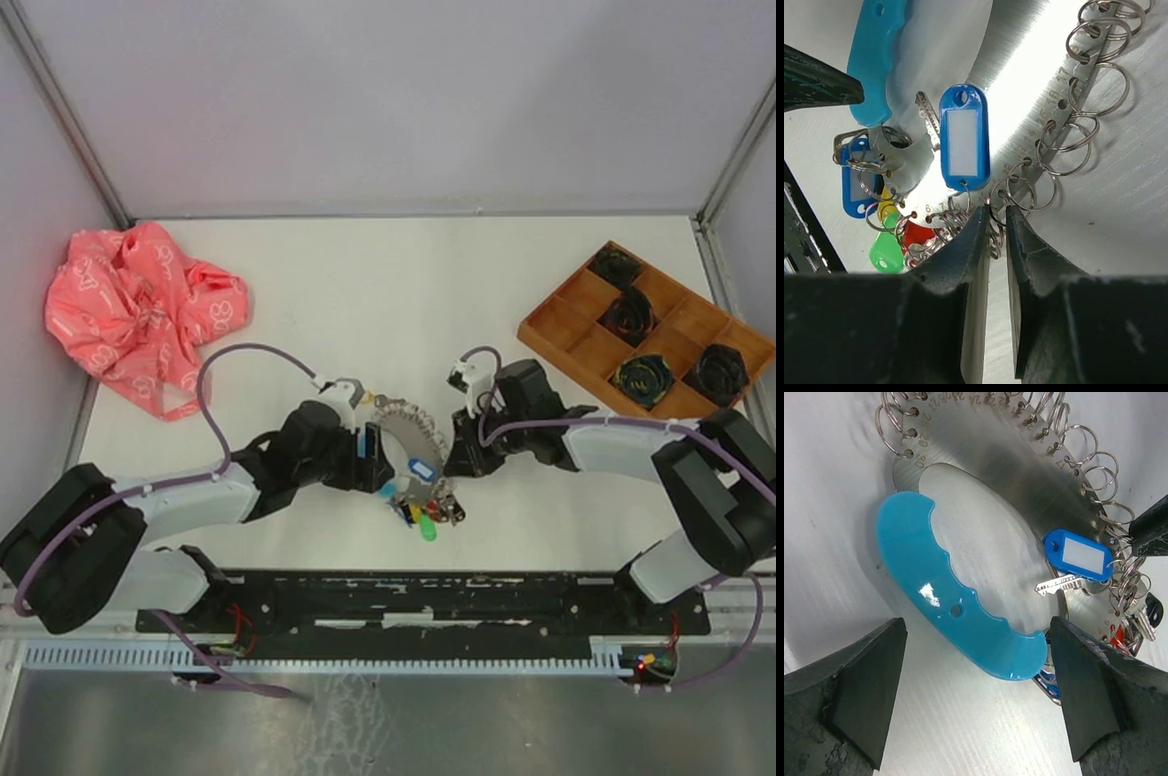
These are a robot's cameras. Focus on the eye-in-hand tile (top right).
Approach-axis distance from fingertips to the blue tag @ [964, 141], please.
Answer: 2.7 cm.
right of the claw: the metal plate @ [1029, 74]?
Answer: Yes.
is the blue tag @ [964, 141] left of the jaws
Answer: Yes.
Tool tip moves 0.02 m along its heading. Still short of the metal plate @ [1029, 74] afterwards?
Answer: Yes.
